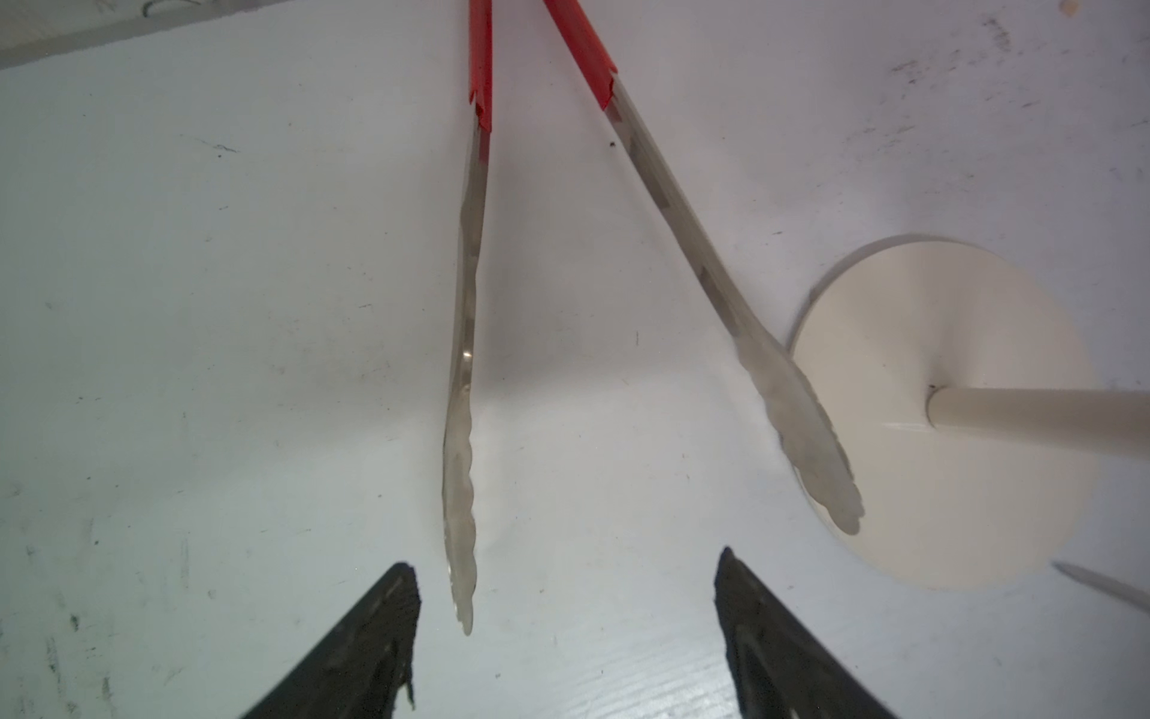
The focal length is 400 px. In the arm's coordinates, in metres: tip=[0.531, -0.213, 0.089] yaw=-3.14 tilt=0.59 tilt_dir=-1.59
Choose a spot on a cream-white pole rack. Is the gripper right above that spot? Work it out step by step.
Cream-white pole rack: pixel (971, 323)
Spot straight below the gripper: (567, 506)
Offset right in the image ≈ 0.179 m
Offset up in the image ≈ 0.072 m
Image right, in the arm's axes = (cos(yaw), sin(yaw)) = (cos(-3.14), sin(-3.14)) = (-1.000, -0.002)
Image up, in the arm's axes = (-sin(yaw), cos(yaw)) = (0.002, -1.000)
Move = offset right * image right + offset up * image up = 0.179 * (-1.000, -0.002) + 0.072 * (0.002, -1.000) = (-0.179, -0.072) m
New position = tip + move = (0.531, -0.213) + (-0.179, -0.072) = (0.352, -0.285) m
Length of the move = sqrt((-0.179)^2 + (-0.072)^2) = 0.193 m
Lined up (within 0.02 m)? 0.193 >= 0.02, so no
